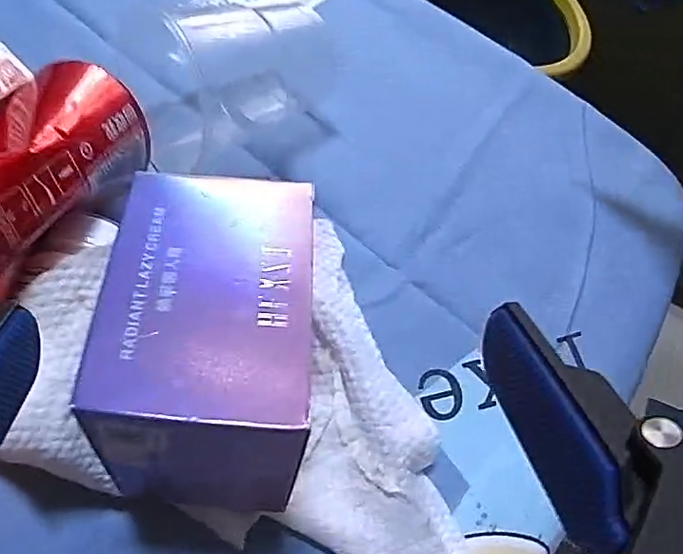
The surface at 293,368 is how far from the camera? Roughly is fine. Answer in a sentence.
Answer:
The depth of the surface at 293,368 is 132 mm.
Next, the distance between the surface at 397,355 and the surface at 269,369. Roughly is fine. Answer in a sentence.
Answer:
The 3D distance between the surface at 397,355 and the surface at 269,369 comes to 111 mm.
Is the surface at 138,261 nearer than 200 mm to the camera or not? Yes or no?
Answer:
Yes.
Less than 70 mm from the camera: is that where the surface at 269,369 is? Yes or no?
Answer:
No.
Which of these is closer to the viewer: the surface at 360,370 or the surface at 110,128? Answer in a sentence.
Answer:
Comparing how far the surface at 360,370 and the surface at 110,128 are from the camera, the nearer is the surface at 110,128.
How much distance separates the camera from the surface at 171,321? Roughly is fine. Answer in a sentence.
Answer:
Measured from the camera, the surface at 171,321 is 135 mm away.
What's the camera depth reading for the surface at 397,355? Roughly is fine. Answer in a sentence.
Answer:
From the lens, the surface at 397,355 is about 235 mm away.
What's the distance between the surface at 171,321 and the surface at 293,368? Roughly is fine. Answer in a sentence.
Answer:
The estimated distance from the surface at 293,368 to the surface at 171,321 is 31 mm.
